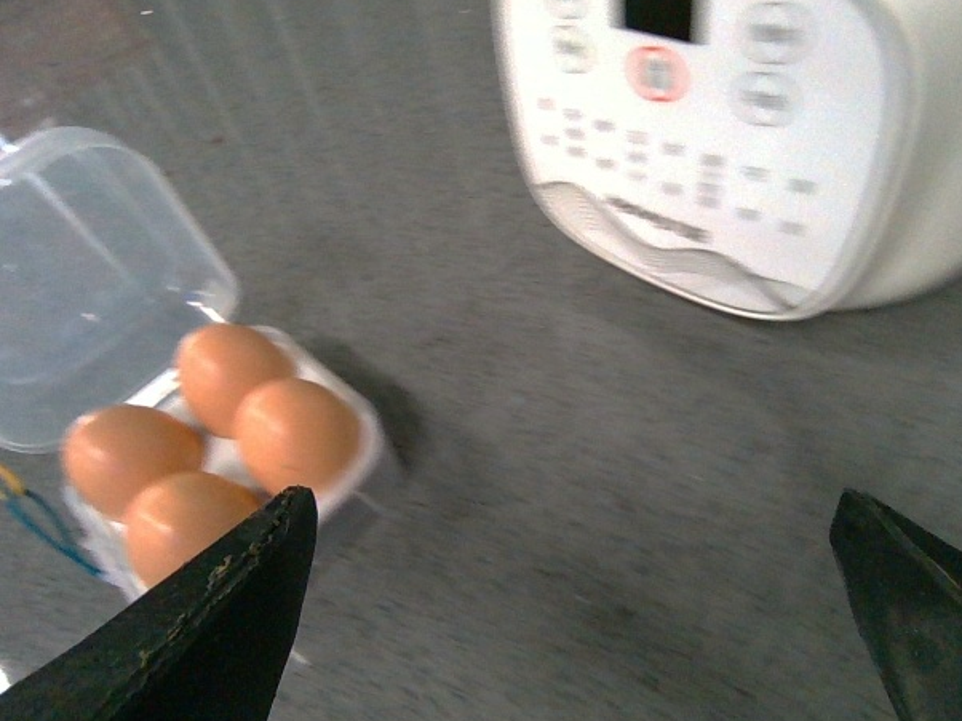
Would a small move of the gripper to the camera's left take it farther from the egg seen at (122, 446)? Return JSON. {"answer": "no"}
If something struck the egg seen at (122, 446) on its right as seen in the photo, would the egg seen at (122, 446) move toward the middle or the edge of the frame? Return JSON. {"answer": "the edge"}
